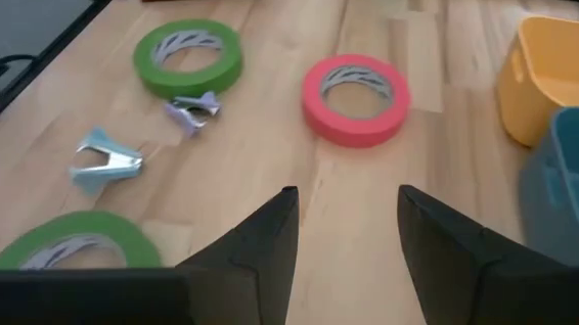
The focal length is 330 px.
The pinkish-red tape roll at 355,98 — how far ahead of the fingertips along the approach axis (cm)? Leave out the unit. 28.8
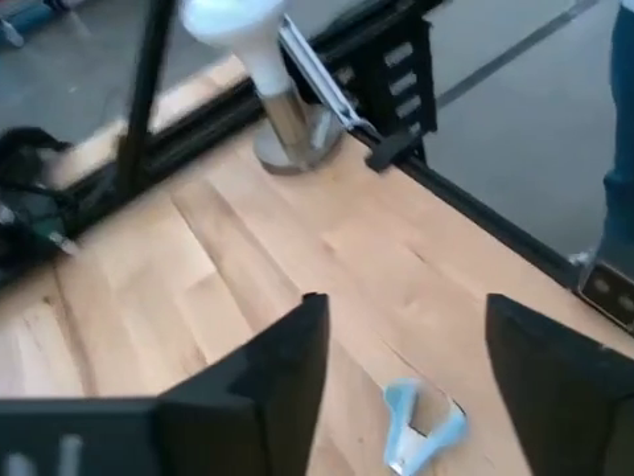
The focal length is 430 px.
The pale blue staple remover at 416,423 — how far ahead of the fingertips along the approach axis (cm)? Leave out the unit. 12.7
